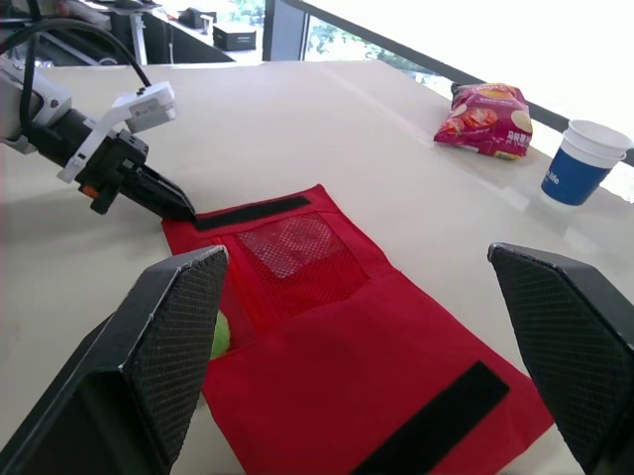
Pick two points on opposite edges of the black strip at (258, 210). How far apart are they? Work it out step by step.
Real span ~ 12.4 cm
Edges: (195, 225), (307, 199)
Span in pixels = sqrt((307 - 195)**2 + (225 - 199)**2) = 115 px
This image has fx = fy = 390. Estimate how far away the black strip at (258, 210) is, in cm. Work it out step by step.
Distance = focal length * real span / span in pixels = 390 * 12.4 / 115 = 42.1 cm
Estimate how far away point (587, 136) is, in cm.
46.4
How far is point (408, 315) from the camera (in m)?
0.321
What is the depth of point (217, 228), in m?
0.381
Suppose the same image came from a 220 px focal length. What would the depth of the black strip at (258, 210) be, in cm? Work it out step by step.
Distance = focal length * real span / span in pixels = 220 * 12.4 / 115 = 23.7 cm
